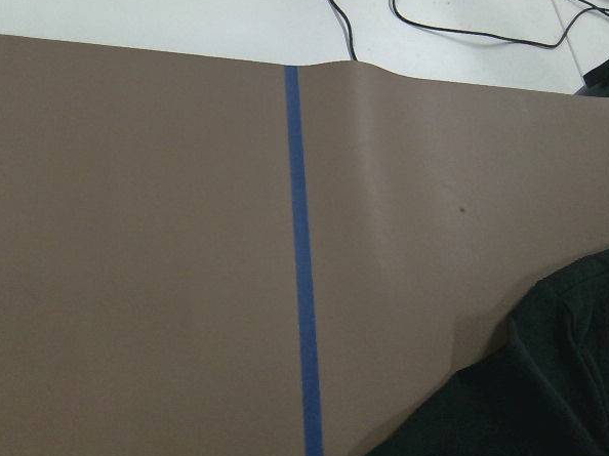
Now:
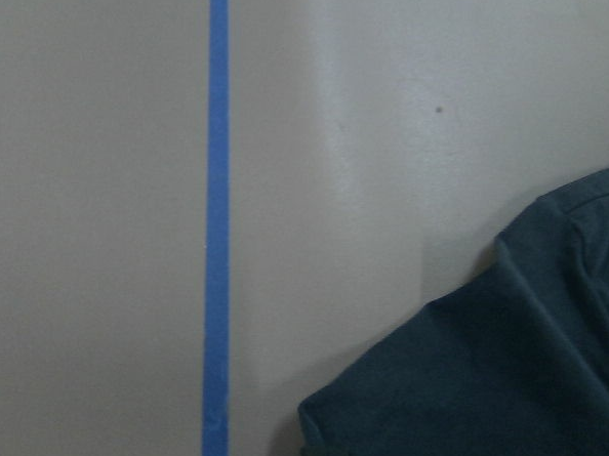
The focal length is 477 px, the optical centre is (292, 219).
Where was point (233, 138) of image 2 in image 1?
[311, 239]
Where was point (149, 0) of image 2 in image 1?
[240, 124]
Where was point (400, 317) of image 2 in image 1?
[439, 379]
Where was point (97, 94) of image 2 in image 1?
[210, 206]
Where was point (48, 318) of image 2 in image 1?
[193, 386]
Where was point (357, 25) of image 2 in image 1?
[397, 139]
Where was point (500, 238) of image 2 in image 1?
[511, 316]
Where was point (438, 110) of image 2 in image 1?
[461, 210]
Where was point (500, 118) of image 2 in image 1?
[508, 215]
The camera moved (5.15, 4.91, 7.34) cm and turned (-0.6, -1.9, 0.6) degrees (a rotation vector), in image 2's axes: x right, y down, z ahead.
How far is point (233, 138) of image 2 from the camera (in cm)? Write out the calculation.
In image 1: (311, 239)
Lens distortion: small
Corrected for the turn = (311, 239) rotated by (0.6, 1.9, -0.6) degrees = (327, 234)
Parallax in y = 234 − 138 = 96 px
Pixels from centre = 234 − 219 = 15 px
Depth = (focal length × move down − pixels from centre × move ahead) / parallax = (477 × 4.91 − 15 × 7.34) / 96 = (2342.07 − 110.1) / 96 = 2231.97 / 96 = 23.2 cm
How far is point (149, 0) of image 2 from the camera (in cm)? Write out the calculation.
In image 1: (240, 124)
Lens distortion: small
Corrected for the turn = (240, 124) rotated by (0.6, 1.9, -0.6) degrees = (255, 120)
Parallax in y = 120 − 0 = 120 px
Pixels from centre = 120 − 219 = -99 px
Depth = (focal length × move down − pixels from centre × move ahead) / parallax = (477 × 4.91 − (-99) × 7.34) / 120 = (2342.07 − (-726.66)) / 120 = 3068.73 / 120 = 25.6 cm
